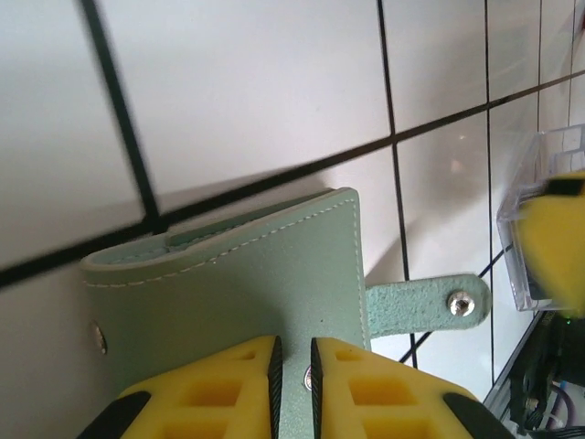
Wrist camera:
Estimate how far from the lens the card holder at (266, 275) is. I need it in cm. 9.1 cm
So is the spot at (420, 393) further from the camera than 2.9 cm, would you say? yep
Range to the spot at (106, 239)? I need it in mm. 75 mm
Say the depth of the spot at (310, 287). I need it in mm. 101 mm
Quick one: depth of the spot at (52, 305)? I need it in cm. 7.0 cm
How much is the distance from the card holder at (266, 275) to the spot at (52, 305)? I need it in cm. 4.6 cm
